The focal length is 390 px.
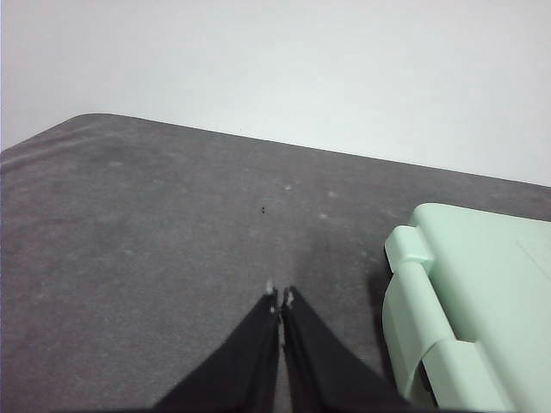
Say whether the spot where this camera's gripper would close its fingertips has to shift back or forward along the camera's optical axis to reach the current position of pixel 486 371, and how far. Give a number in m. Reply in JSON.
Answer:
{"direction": "forward", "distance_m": 0.071}

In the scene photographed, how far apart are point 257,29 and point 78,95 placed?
13.36 inches

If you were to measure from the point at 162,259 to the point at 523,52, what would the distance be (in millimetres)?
640

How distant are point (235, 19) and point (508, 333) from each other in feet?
1.937

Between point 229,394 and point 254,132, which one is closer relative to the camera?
point 229,394

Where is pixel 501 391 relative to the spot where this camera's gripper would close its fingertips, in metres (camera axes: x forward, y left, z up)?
(0.061, -0.102, -0.057)

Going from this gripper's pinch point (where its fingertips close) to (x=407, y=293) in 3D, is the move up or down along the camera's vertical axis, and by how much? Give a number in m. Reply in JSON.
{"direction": "down", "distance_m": 0.028}

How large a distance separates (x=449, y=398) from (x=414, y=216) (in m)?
0.177

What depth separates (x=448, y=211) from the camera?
1.114 ft

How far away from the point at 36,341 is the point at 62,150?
35.2 centimetres

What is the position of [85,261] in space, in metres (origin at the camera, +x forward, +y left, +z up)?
(0.343, 0.171, -0.047)

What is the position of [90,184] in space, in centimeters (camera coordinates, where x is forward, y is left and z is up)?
(46.7, 22.7, 2.7)

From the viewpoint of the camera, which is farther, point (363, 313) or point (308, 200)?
point (308, 200)

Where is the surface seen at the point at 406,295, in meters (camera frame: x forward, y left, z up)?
(0.260, -0.083, -0.059)

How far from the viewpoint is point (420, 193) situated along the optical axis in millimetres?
605

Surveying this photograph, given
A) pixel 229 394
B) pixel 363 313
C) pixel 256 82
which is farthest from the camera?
pixel 256 82

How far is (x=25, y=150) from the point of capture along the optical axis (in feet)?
1.714

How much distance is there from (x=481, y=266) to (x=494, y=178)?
0.537 metres

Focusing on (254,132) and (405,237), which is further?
(254,132)

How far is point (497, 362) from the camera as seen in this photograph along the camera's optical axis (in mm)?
196

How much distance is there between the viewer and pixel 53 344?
26.3 centimetres

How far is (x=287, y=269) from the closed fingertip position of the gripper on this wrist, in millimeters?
256

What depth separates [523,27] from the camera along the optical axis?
61.2cm

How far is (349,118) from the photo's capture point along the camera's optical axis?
0.696 meters

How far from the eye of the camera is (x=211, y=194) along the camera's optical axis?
492 mm

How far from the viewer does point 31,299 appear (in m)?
0.295

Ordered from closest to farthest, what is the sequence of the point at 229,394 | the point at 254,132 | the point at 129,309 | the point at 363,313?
the point at 229,394
the point at 129,309
the point at 363,313
the point at 254,132
